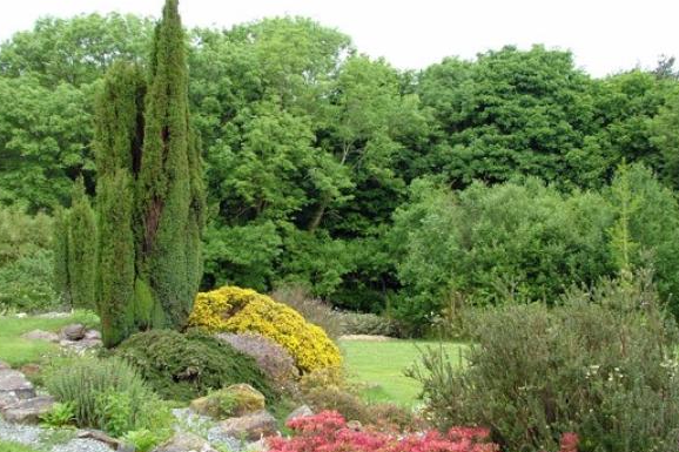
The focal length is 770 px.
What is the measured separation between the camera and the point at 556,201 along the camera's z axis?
1023 inches

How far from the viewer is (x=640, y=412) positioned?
448cm

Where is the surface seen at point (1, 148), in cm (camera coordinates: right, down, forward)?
(-1301, -299, 2915)

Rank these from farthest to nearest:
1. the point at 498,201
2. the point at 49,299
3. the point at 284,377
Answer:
the point at 498,201
the point at 49,299
the point at 284,377

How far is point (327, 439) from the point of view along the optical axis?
203 inches

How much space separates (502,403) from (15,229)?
19.9 m

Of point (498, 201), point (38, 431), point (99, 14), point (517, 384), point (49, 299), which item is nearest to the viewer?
point (517, 384)

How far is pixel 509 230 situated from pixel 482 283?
1980 millimetres

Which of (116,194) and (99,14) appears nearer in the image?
(116,194)

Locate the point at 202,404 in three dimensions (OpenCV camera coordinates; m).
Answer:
(-1.34, 1.75, 7.52)

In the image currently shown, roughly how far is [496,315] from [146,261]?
597cm

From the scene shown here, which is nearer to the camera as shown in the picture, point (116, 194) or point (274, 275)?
point (116, 194)

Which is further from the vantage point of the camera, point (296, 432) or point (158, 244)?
point (158, 244)

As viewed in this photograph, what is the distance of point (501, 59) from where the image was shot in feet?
108

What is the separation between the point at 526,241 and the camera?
2425 centimetres

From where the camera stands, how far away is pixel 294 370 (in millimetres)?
9794

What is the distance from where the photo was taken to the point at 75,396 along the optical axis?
23.2 ft

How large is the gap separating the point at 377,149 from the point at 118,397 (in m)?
24.6

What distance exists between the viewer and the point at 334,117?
3115 cm

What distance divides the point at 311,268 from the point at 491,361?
24.4 meters

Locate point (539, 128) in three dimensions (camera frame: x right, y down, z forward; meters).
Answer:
(8.04, -3.93, 31.44)

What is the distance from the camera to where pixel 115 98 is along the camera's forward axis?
1065 centimetres

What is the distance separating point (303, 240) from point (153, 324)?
66.0 feet
